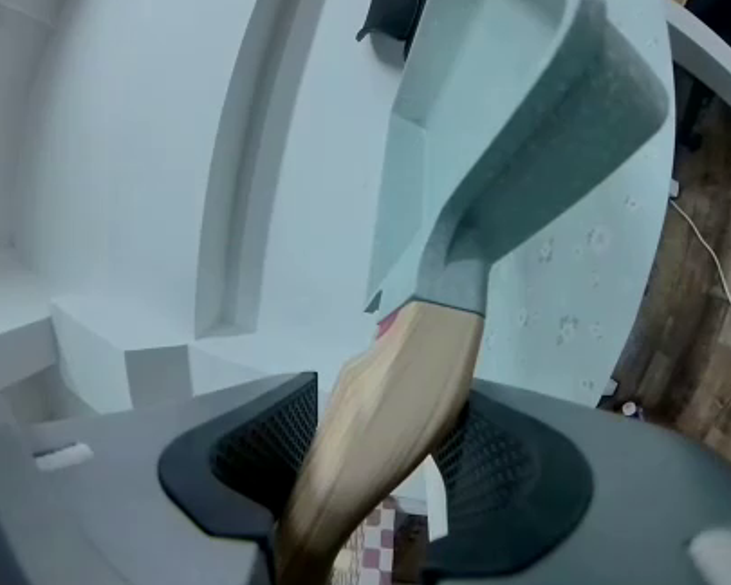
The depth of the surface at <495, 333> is 28.9 centimeters.
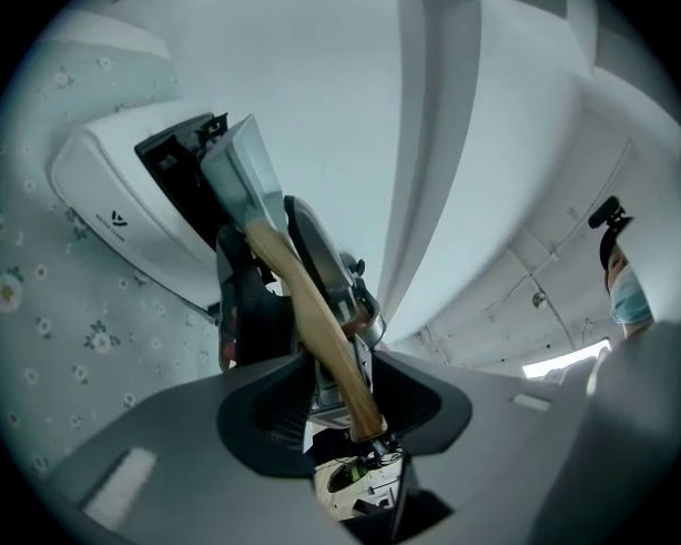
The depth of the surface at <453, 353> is 310.3 centimeters.
